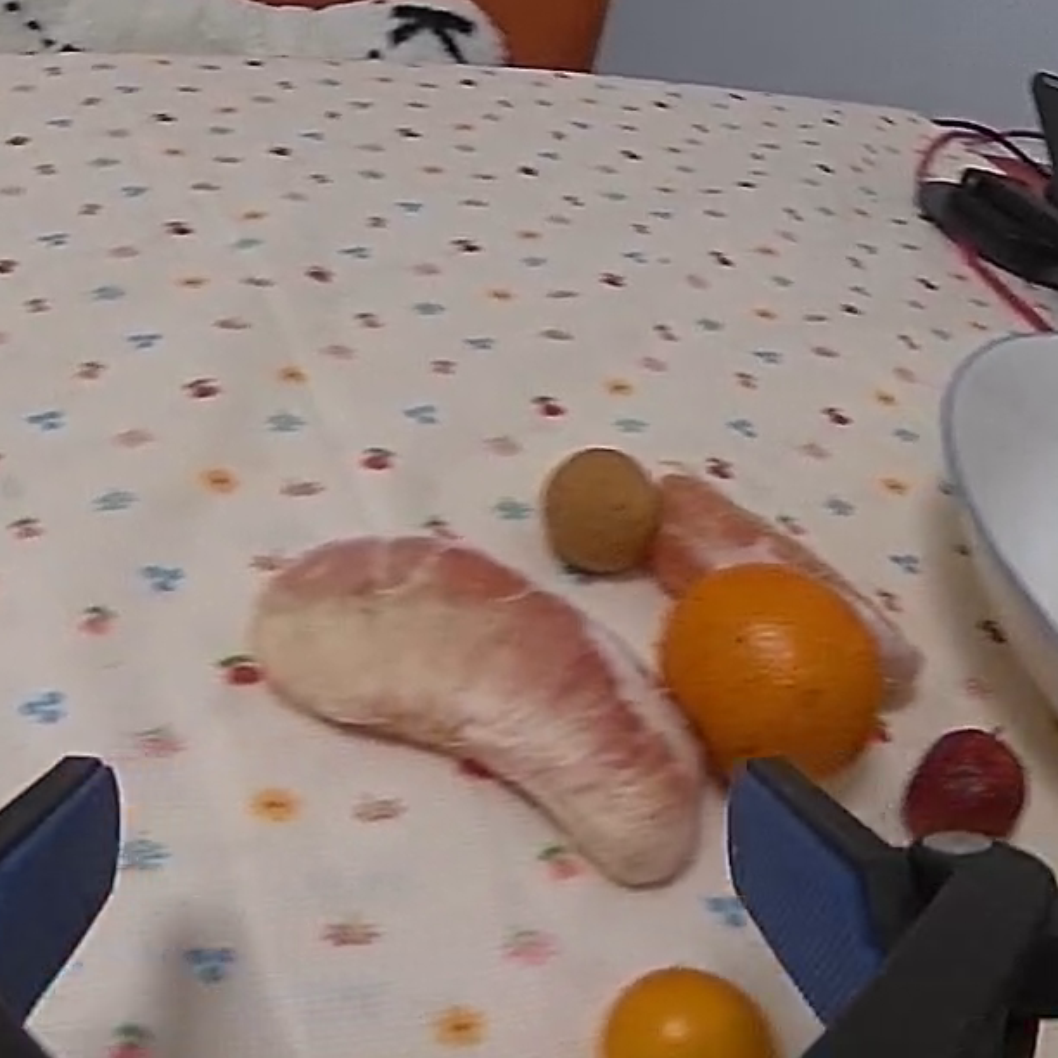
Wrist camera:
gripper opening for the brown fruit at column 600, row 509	1 inch
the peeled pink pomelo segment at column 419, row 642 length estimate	3 inches
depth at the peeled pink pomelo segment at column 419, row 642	9 inches
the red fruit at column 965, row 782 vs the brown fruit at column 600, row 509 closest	the red fruit
